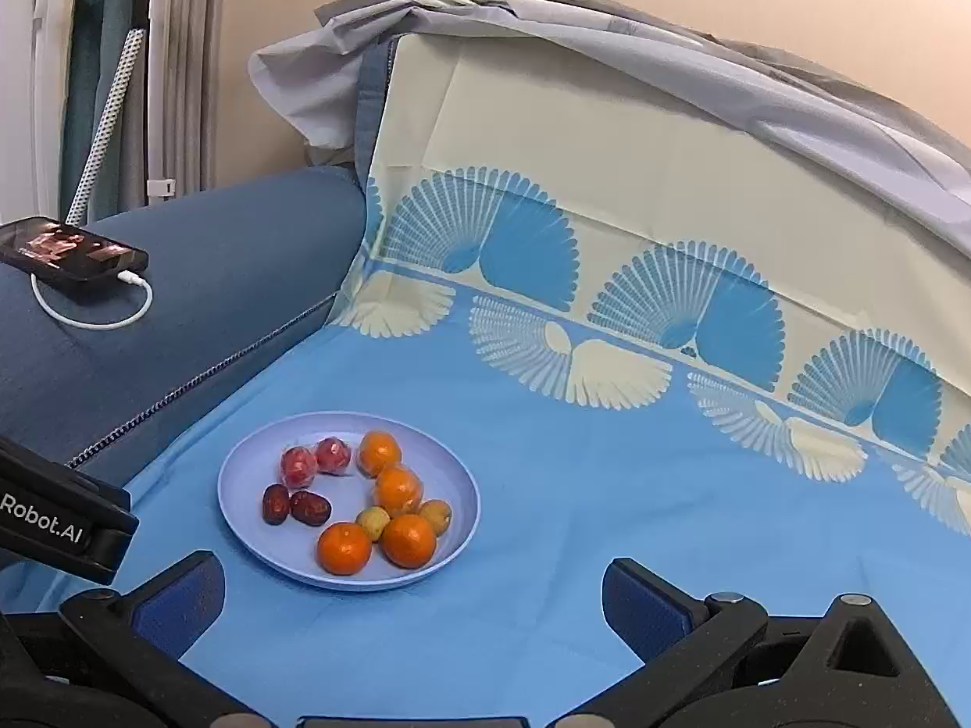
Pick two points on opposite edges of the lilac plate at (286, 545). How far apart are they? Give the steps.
Physical size ≈ 19.7 cm
Edge pixels: (219, 501), (479, 501)
Size in pixels = 479 - 219 = 260 px
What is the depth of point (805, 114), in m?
0.55
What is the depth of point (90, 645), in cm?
7.0
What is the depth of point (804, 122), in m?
0.55
